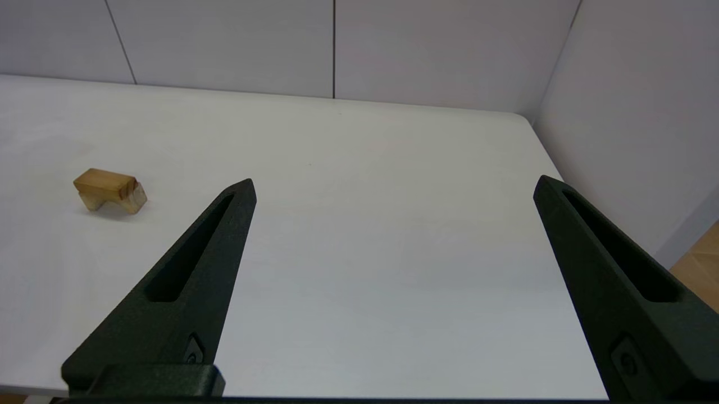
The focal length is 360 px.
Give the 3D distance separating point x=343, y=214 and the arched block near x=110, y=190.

27.1cm

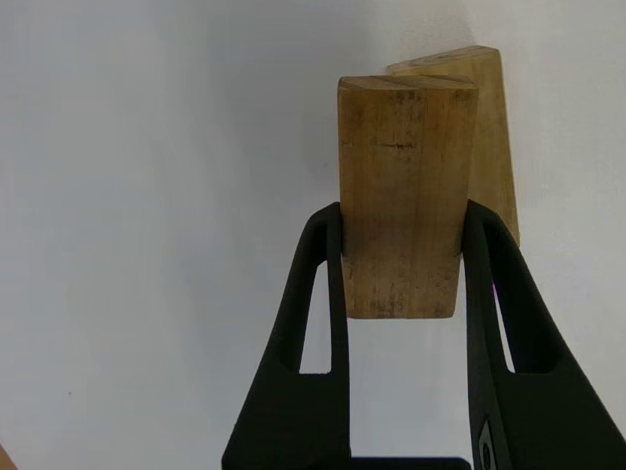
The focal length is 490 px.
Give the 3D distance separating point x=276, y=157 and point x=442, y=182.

9.5cm

